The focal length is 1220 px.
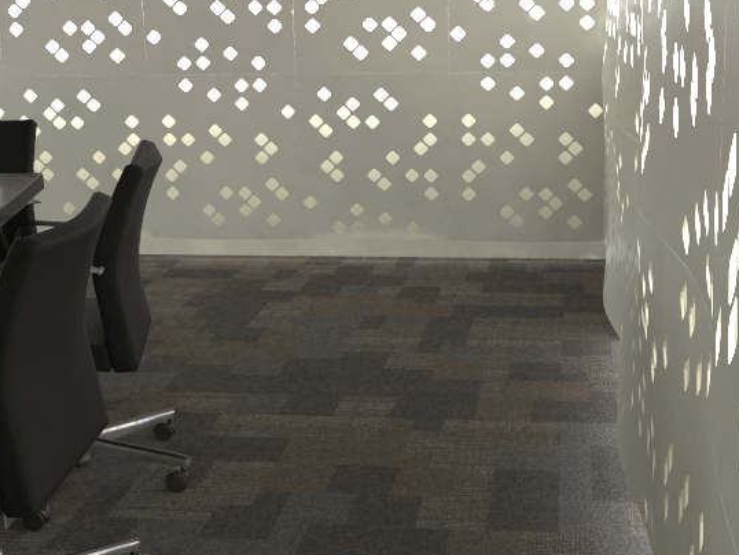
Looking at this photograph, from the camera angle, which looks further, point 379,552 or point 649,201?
point 379,552

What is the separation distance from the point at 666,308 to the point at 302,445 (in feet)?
4.95

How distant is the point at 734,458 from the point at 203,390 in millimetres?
2724

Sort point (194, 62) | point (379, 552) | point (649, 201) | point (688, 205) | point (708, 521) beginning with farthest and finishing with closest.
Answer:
point (194, 62) → point (379, 552) → point (649, 201) → point (688, 205) → point (708, 521)

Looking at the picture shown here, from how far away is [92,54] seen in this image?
482 cm

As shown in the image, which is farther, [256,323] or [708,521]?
[256,323]

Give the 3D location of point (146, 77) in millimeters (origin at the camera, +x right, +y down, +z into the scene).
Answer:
(-877, -787, 4827)

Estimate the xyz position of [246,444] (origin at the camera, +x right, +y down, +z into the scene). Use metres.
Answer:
(-0.30, 0.41, 3.04)

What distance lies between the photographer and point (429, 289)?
4.46 meters

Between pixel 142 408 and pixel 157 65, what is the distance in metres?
1.92

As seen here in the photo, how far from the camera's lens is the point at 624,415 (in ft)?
8.39

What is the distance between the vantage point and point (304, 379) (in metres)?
3.51

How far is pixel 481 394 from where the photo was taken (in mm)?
3337

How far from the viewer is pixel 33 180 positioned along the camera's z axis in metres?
3.00

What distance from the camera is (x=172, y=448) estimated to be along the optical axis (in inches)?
119

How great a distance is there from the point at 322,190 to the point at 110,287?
2.30 meters

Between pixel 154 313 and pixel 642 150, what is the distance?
2603mm

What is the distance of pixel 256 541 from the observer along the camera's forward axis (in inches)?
99.2

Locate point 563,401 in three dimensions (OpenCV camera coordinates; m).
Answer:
(0.52, 0.33, 3.26)

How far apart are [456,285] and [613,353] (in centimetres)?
98

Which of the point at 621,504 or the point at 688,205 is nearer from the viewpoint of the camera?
the point at 688,205

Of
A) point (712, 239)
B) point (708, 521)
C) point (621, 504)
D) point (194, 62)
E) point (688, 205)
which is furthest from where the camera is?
point (194, 62)

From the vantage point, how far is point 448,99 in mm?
4655
